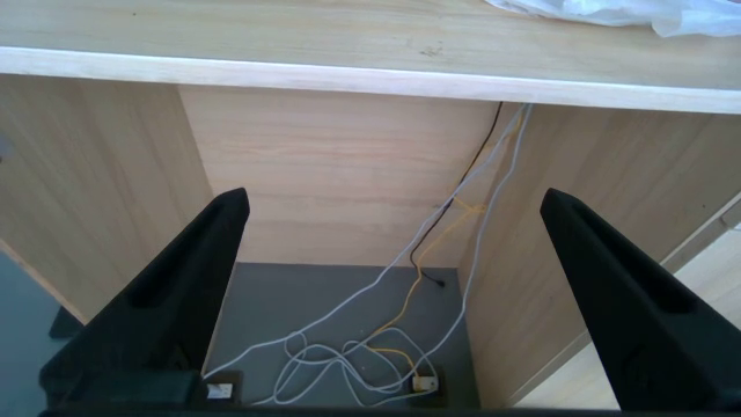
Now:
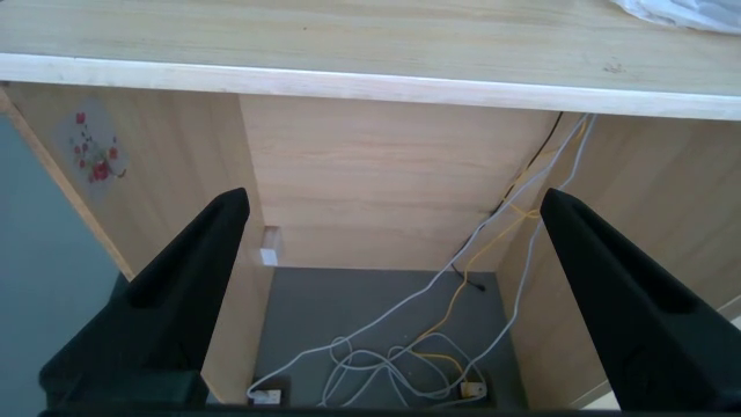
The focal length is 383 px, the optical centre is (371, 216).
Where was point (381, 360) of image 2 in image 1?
[334, 355]
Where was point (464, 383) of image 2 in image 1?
[416, 378]
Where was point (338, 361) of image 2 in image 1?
[292, 356]
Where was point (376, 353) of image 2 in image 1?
[330, 348]
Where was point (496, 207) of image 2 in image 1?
[447, 202]
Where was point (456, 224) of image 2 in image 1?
[411, 219]
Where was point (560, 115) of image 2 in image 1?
[500, 106]
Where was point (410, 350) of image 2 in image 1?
[365, 344]
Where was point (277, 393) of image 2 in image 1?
[228, 387]
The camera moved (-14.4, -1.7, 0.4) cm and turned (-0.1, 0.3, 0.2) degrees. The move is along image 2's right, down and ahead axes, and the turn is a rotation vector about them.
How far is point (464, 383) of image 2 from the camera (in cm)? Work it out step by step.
Match in image 1: (416, 378)
Lens distortion: small
Corrected for the turn = (416, 378) rotated by (0.1, -0.3, -0.2) degrees = (414, 377)
Parallax in x = 414 - 464 = -50 px
Pixels from centre = 414 - 371 = 43 px
Depth = (focal length · move right - pixels from centre · move ahead) / parallax = (383 · (-14.4) - 43 · 0.4) / (-50) = (-5515.2 - 17.2) / (-50) = -5532.4 / (-50) = 110.6 cm
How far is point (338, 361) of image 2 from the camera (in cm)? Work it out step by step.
Match in image 1: (292, 356)
Lens distortion: small
Corrected for the turn = (292, 356) rotated by (0.1, -0.3, -0.2) degrees = (290, 356)
Parallax in x = 290 - 338 = -48 px
Pixels from centre = 290 - 371 = -81 px
Depth = (focal length · move right - pixels from centre · move ahead) / parallax = (383 · (-14.4) - (-81) · 0.4) / (-48) = (-5515.2 - (-32.4)) / (-48) = -5482.8 / (-48) = 114.2 cm
